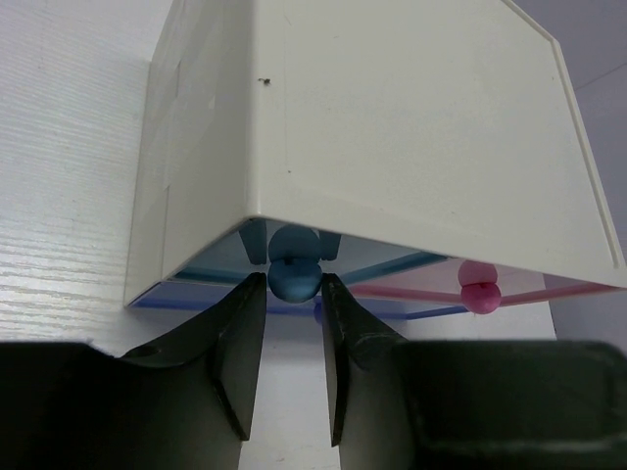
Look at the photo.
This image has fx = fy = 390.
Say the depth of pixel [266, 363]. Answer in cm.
About 24.9 centimetres.
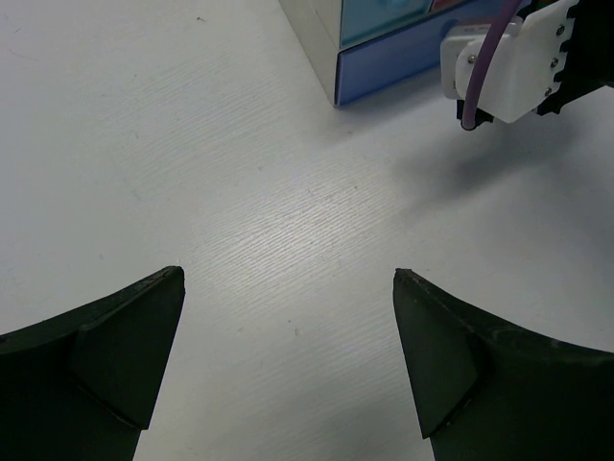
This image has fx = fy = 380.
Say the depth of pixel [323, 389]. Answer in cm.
About 30.9 centimetres.
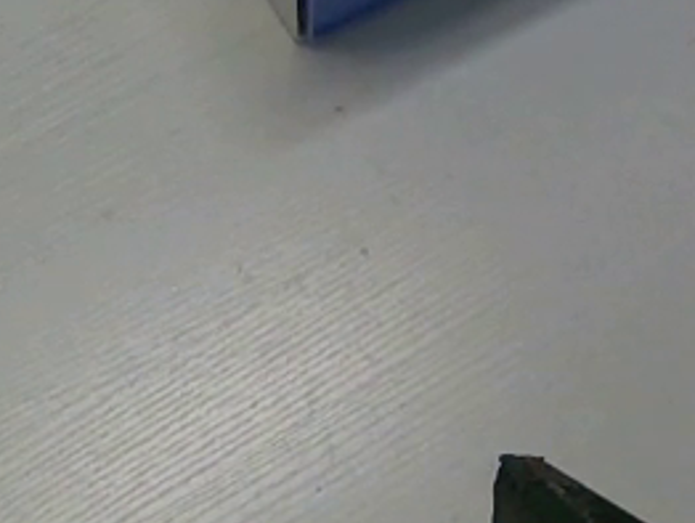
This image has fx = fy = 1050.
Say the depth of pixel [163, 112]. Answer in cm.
About 37.4 centimetres.
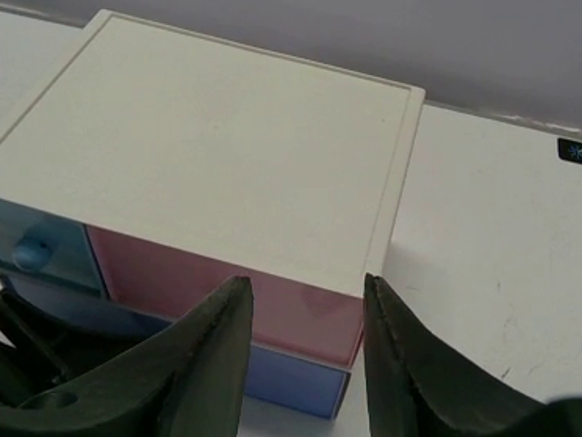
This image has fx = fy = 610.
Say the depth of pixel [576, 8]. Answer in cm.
About 56.4 centimetres.
